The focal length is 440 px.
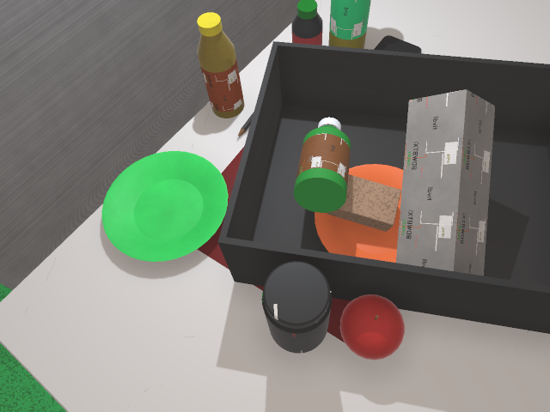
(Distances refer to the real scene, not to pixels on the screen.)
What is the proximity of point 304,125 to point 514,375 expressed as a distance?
0.42m

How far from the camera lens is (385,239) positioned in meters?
0.57

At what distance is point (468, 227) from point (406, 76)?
0.24 metres

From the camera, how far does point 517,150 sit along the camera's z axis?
2.057 ft

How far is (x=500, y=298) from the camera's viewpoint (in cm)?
44.4

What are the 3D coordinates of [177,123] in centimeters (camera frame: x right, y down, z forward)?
(-26.3, -22.3, 119.8)

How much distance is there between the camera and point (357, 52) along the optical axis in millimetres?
579

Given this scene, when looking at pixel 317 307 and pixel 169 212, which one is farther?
pixel 169 212

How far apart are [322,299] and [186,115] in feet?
2.98

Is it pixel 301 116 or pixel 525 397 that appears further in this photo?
pixel 301 116

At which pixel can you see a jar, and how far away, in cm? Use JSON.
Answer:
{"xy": [297, 305], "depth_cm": 41.8}

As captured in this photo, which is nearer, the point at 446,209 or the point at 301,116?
the point at 446,209

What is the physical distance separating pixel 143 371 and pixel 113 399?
43 mm

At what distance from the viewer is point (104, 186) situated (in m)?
1.09

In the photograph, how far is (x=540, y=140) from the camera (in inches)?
24.93

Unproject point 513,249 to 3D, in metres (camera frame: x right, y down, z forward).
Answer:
(0.298, 0.054, 0.556)

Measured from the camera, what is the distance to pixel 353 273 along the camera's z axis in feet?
1.51

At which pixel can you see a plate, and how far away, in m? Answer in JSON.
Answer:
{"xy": [164, 206], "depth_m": 0.617}

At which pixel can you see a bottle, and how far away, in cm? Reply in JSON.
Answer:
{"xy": [323, 168], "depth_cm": 49.5}

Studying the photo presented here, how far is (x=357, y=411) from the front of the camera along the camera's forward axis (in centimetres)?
48.1
